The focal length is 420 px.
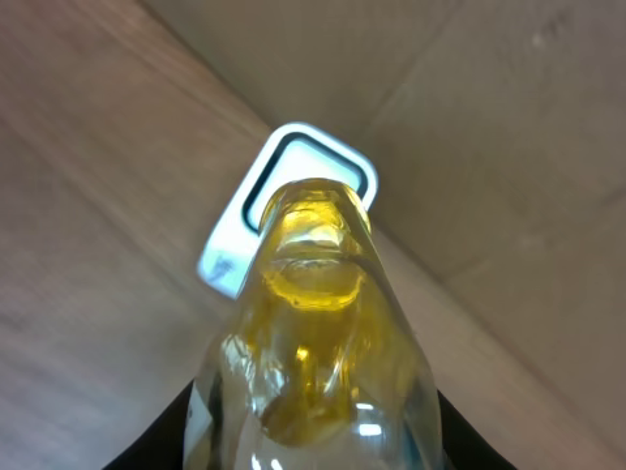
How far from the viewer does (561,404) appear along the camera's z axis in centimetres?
38.6

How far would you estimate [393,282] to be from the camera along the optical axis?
38.5 cm

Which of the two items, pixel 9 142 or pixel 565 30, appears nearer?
pixel 565 30

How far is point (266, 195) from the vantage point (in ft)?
1.00

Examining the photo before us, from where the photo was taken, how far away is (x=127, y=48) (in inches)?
15.80

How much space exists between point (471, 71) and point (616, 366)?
273 millimetres

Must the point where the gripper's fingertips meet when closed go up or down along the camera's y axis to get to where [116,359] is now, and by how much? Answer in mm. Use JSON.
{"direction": "down", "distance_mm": 55}

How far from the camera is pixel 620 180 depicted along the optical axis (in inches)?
9.47

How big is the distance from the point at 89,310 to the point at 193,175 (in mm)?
136

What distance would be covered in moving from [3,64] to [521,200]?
0.43 meters

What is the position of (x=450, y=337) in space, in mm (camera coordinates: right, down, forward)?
(125, 93, 381)

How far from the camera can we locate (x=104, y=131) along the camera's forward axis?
36.5 cm

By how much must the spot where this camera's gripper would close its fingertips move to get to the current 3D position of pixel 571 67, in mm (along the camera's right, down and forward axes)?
(135, -123, 123)

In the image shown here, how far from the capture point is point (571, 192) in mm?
266

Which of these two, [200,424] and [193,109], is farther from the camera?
[193,109]

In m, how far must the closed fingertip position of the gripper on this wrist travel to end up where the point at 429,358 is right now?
0.30

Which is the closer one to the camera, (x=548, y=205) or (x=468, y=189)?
(x=548, y=205)

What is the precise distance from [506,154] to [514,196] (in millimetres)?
35

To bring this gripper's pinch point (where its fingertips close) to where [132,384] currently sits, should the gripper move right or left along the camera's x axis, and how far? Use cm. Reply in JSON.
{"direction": "left", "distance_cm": 13.0}

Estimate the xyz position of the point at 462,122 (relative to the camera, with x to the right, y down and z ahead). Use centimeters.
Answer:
(10.3, -7.8, 28.7)

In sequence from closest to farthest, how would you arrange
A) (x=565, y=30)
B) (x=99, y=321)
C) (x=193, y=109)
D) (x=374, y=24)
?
(x=565, y=30)
(x=374, y=24)
(x=99, y=321)
(x=193, y=109)

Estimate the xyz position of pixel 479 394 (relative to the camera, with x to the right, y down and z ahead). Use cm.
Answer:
(14.7, 14.1, 36.8)

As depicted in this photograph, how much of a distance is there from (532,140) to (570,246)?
8.7cm

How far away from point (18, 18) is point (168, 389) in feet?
1.16

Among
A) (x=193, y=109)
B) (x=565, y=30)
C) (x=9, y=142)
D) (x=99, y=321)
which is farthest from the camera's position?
(x=193, y=109)

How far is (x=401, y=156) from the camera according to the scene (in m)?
0.35

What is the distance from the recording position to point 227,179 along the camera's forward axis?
37.9 cm
